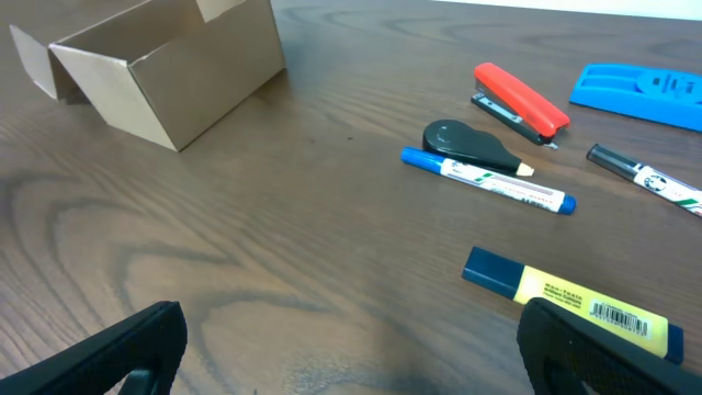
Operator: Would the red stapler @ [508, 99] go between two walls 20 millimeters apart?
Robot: nope
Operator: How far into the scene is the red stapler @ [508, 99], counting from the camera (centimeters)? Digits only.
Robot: 32.5
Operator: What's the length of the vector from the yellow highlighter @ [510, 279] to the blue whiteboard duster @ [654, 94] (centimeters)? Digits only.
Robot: 23.7
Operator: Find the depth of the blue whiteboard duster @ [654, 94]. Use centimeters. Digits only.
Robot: 30.9
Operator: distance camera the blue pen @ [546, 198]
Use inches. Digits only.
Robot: 10.3
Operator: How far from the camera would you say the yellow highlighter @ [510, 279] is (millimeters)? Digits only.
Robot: 219
